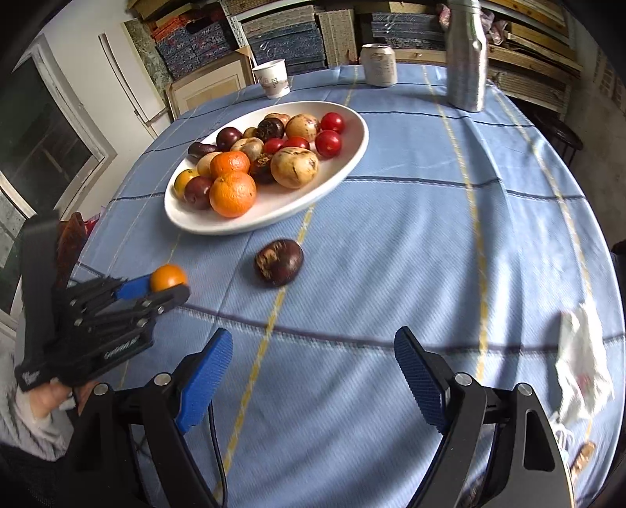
**What's the depth of the dark purple fruit at (x=279, y=260) in this frame?
Options: 2 inches | 4 inches | 1 inch | 7 inches**
7 inches

**How far from the can at (x=376, y=66) is the dark purple fruit at (x=279, y=260)?
Options: 16 inches | 28 inches**
16 inches

**Is the dark purple fruit at (x=279, y=260) more than 0.8 inches in width?
Options: No | Yes**
Yes

**I need to know which of the can at (x=376, y=66) and the smooth red tomato at (x=327, y=142) is farther from the camera.
Options: the smooth red tomato | the can**
the can

